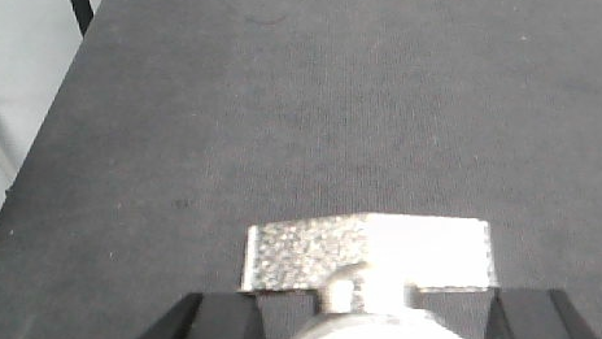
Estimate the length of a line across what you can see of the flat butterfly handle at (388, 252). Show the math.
Physical size ≈ 5.0 cm
Edge pixels: (245, 252), (491, 252)
Apparent size = 491 - 245 = 246 px
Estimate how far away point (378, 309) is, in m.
0.104
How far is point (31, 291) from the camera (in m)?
0.428
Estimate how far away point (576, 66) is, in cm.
62.4
